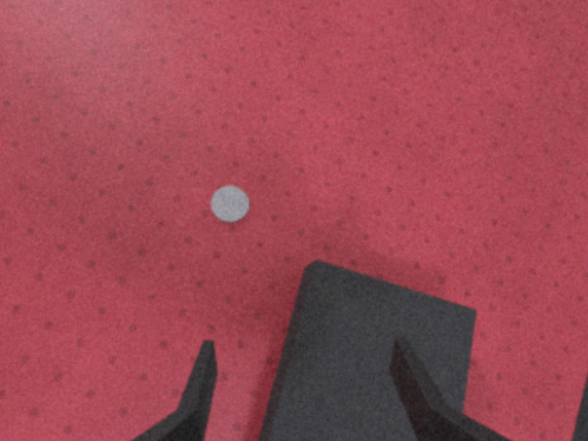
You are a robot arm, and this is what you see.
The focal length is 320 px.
Measure the straight-line distance from the box seen at (353, 413) to the spot at (406, 249). Report lengths in centimetres.

10.7 centimeters

Distance, the coin seen at (229, 204) to the spot at (577, 253) in centimetres?

24.5 centimeters

Which one is closer up, the coin seen at (229, 204) or the box seen at (353, 413)?

the box

Quick sanity check: the spot at (438, 254) more than 10 centimeters out from the camera? Write 1 for yes and 0 for no.

1

Where along the depth axis is the spot at (104, 146), counting from the camera in centimetres?

19.5 centimeters

